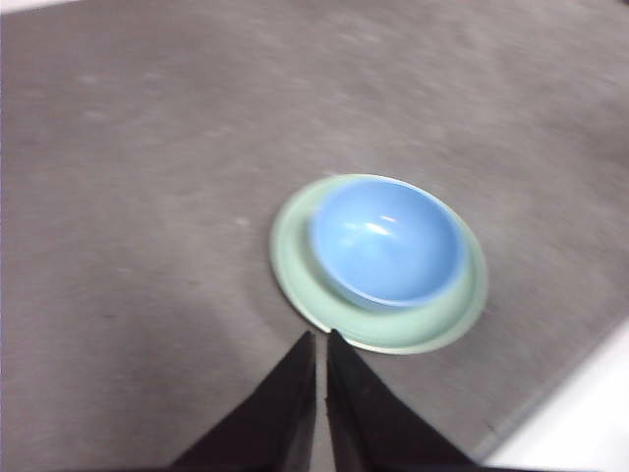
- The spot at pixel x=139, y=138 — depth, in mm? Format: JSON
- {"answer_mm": 520}
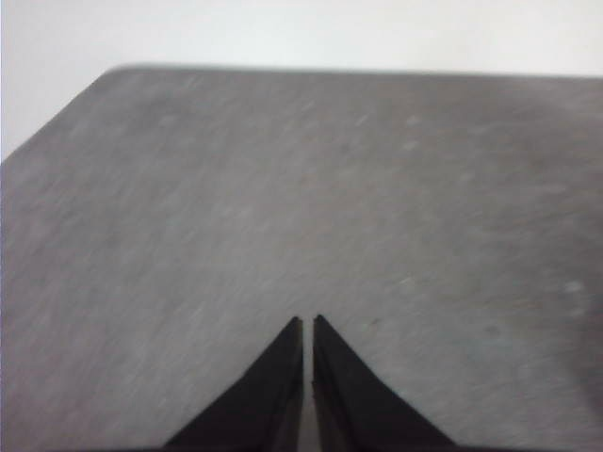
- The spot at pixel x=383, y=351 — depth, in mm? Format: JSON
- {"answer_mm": 257}
